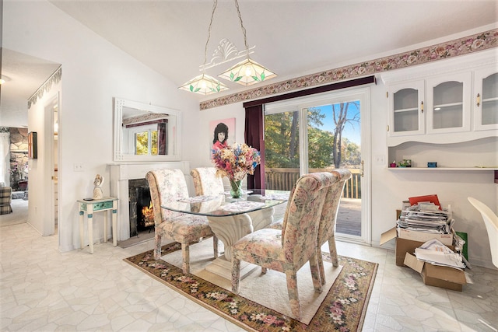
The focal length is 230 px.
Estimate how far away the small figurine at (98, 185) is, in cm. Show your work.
Endpoints: (98, 174), (97, 199)
Real size ≈ 34.6 cm
Apparent size = √((98 - 97)² + (199 - 174)²) = 25 px
Distance = focal length × real size / apparent size = 230 × 34.6 / 25 = 318.3 cm
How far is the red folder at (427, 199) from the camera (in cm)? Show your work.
Endpoints: (408, 200), (440, 204)
Real size ≈ 35.7 cm
Apparent size = √((440 - 408)² + (204 - 200)²) = 32 px
Distance = focal length × real size / apparent size = 230 × 35.7 / 32 = 256.6 cm
